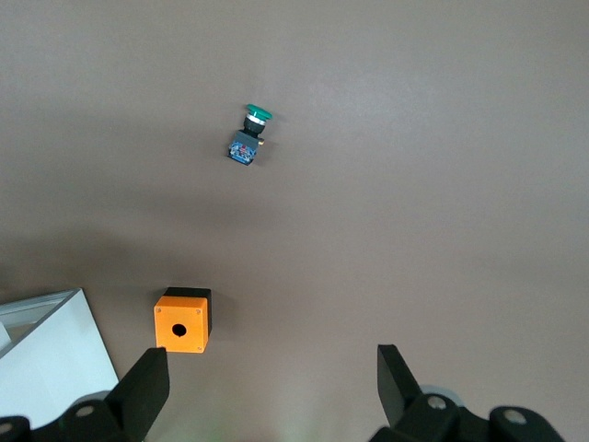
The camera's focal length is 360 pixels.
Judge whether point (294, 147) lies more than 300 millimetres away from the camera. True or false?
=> True.
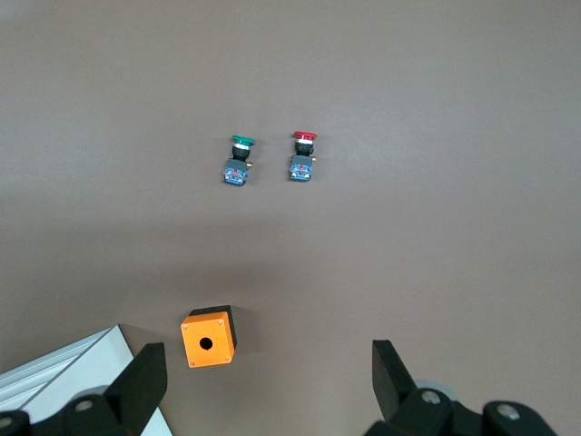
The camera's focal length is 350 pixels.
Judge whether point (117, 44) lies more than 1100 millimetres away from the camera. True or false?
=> False.
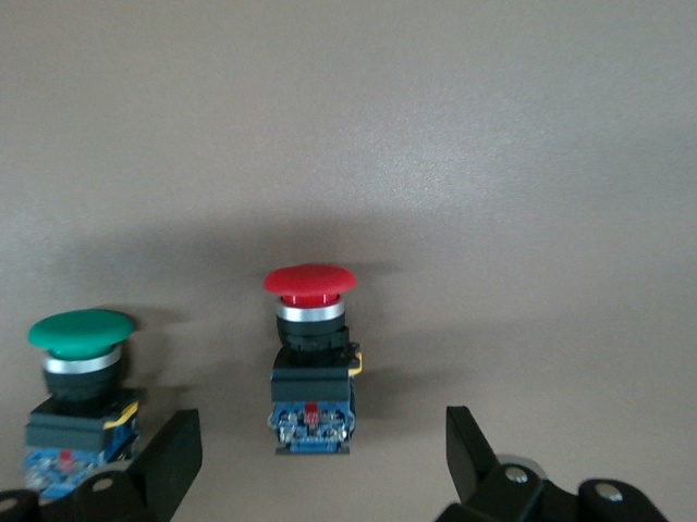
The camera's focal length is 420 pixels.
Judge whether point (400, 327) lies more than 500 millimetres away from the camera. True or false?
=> False.
